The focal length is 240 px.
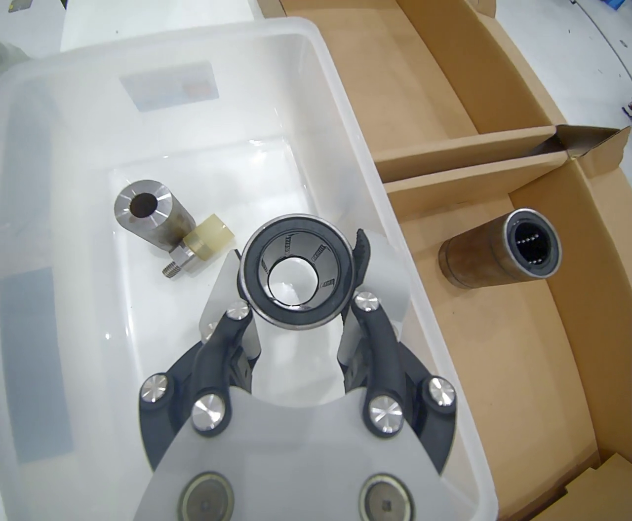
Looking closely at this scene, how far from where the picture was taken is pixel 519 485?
0.180m

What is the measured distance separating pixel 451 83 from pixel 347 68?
13.3 cm

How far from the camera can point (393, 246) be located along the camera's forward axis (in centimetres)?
11.3

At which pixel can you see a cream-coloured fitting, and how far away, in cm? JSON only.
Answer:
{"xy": [211, 238], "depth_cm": 18.1}

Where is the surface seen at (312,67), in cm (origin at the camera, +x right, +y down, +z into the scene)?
(0.2, -12.2, 15.3)

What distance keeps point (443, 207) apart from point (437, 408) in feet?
0.700

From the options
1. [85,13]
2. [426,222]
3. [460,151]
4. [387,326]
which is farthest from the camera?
[85,13]

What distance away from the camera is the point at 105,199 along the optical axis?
198mm

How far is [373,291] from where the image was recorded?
0.096 m

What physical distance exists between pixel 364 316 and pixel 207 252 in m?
0.142

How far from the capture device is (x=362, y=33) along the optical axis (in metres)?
0.292

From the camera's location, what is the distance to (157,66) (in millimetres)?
144

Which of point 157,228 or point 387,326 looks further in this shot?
point 157,228

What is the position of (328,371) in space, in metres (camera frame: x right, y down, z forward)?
(0.015, 0.097, 0.189)

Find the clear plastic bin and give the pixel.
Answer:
(390,246)

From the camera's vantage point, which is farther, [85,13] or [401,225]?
[85,13]

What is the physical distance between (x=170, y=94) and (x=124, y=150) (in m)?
0.071

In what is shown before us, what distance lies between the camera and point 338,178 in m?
0.157

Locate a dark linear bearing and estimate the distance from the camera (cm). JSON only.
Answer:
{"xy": [298, 269], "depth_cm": 19.9}

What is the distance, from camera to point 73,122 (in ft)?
0.509
